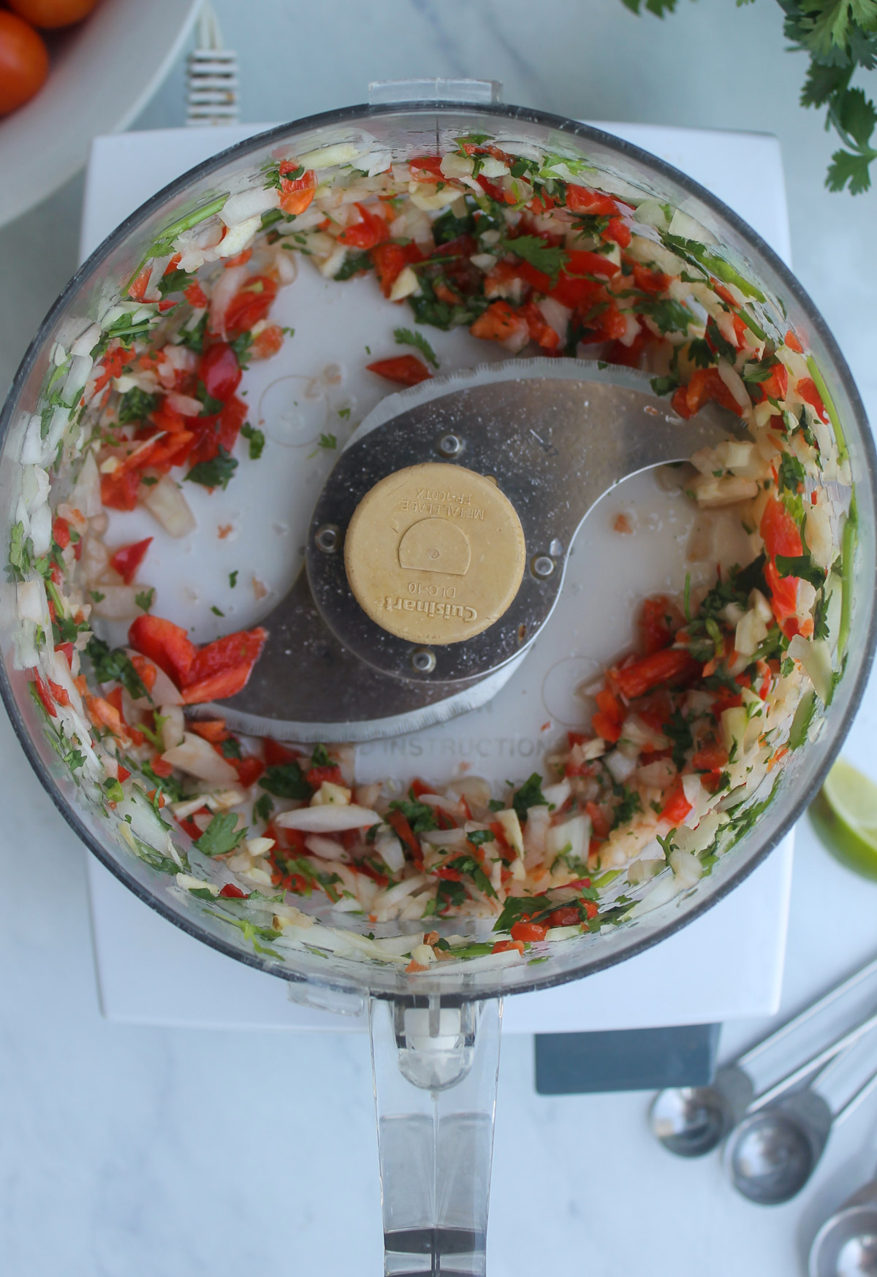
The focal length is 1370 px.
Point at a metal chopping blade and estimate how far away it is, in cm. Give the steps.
Position in the image: (547, 497)
Edges: (259, 734), (632, 370)
Size in pixels = √((632 − 259)² + (734 − 370)²) = 521 px
True size ≈ 12.1 cm
Distance from the camera = focal length × true size ÷ size in pixels = 1370 × 12.1 ÷ 521 = 31.8 cm
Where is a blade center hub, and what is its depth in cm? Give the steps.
Position in the image: (435, 553)
Edges: (395, 635), (474, 471)
Size in pixels = √((474 − 395)² + (635 − 471)²) = 182 px
True size ≈ 4.1 cm
Distance from the camera = focal length × true size ÷ size in pixels = 1370 × 4.1 ÷ 182 = 30.9 cm
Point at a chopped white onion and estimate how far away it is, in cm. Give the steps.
Position in the image: (327, 819)
Edges: (274, 820), (380, 817)
Size in pixels = √((380 − 274)² + (820 − 817)²) = 106 px
True size ≈ 2.5 cm
Distance from the camera = focal length × true size ÷ size in pixels = 1370 × 2.5 ÷ 106 = 32.3 cm
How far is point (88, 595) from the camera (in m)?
0.324
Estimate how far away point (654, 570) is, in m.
0.327
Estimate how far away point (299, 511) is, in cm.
32.8
